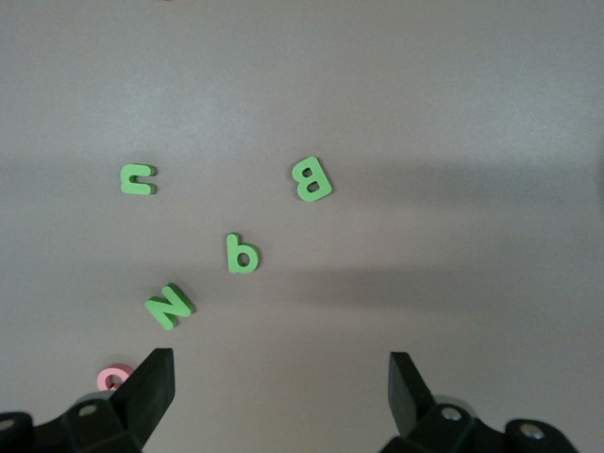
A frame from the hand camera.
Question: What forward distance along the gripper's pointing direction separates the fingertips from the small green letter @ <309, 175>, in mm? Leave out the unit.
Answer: 129

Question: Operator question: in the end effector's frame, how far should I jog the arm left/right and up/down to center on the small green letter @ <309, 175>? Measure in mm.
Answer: right 13, up 94

